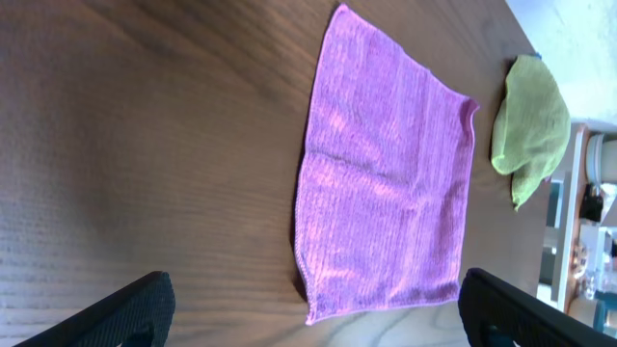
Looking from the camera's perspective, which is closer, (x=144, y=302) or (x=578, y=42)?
(x=144, y=302)

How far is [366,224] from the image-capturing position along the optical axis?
33.5 cm

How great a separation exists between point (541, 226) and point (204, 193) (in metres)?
0.91

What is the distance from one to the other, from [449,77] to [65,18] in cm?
43.4

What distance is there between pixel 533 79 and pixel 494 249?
1.090 ft

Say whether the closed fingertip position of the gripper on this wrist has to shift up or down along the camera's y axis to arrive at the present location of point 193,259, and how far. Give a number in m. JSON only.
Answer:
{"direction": "down", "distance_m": 0.027}

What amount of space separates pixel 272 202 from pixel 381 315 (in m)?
0.22

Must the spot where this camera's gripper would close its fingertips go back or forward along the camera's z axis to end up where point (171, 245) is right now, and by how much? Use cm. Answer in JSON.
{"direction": "forward", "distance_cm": 11.4}

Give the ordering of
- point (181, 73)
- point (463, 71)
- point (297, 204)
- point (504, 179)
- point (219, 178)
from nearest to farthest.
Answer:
point (181, 73)
point (219, 178)
point (297, 204)
point (463, 71)
point (504, 179)

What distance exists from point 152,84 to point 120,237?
0.10 metres

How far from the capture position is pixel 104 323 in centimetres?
6.8

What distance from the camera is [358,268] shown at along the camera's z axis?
1.077ft

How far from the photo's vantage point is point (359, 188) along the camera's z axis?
323 millimetres

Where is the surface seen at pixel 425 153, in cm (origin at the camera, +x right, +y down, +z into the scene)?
(14.5, -2.6, 39.5)

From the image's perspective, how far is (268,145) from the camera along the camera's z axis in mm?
254

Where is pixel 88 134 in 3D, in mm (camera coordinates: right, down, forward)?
(-126, -23, 176)

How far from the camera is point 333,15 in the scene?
0.29 m

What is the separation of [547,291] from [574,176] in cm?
39.3

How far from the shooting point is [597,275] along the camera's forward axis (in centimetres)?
110.6

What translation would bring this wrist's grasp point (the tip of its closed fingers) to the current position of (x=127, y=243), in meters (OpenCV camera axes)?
(-0.112, 0.009, 0.097)

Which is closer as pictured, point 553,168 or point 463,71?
point 463,71

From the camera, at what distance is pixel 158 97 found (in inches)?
7.81

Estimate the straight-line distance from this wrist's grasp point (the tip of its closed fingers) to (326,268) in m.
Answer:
0.21

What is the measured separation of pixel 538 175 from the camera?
614mm

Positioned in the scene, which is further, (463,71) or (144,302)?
(463,71)

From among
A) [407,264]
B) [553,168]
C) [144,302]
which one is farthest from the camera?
[553,168]

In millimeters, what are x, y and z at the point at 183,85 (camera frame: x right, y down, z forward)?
(-85, -59, 208)
